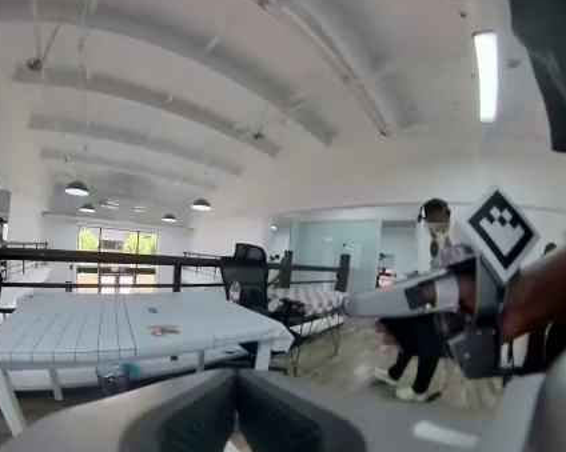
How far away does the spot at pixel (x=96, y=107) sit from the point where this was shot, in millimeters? The depth is 2567 mm.
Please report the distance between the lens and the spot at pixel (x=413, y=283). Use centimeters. I'd estimate 16.2 cm.
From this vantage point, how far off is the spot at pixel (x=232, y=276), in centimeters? Roughly 153.0 cm.
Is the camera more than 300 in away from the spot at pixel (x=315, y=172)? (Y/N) N
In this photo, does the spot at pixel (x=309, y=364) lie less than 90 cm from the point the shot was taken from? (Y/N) N
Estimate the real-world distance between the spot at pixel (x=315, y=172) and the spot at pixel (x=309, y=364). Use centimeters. Straight line: 368.1 cm.
